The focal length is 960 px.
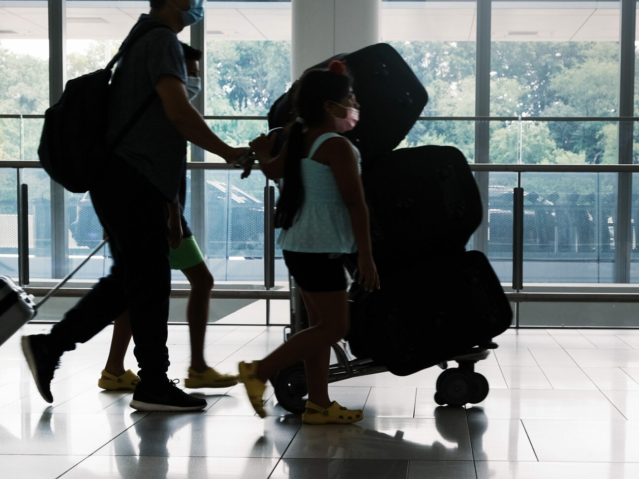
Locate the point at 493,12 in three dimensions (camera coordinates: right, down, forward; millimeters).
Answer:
(1674, -2177, 9221)

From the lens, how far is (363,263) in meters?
2.98

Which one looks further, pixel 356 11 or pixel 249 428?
pixel 356 11

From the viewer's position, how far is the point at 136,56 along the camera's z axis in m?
3.40

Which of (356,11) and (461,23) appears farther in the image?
(461,23)

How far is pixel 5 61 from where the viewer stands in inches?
377

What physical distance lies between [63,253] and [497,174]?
9.55ft

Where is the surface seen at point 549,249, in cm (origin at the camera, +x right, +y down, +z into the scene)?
(153, 6, 630)

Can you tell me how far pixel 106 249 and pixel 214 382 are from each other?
9.72ft

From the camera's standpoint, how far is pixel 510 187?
20.7ft

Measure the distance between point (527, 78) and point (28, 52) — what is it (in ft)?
15.8

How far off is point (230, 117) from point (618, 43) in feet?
13.0

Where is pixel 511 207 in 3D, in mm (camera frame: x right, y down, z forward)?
(1269, -210, 6303)

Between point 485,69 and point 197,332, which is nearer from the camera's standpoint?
point 197,332

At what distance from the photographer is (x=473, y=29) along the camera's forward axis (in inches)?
360

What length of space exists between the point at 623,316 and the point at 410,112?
3.20m

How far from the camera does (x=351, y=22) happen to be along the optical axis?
22.7 feet

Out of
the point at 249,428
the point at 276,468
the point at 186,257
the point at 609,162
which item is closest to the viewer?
the point at 276,468

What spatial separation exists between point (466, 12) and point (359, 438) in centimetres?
685

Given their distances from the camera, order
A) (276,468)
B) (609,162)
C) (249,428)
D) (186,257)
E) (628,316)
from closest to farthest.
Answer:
1. (276,468)
2. (249,428)
3. (186,257)
4. (628,316)
5. (609,162)

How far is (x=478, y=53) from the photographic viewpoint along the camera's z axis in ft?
29.9

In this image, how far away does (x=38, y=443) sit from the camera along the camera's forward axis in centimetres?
306

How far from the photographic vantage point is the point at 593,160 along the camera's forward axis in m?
7.95
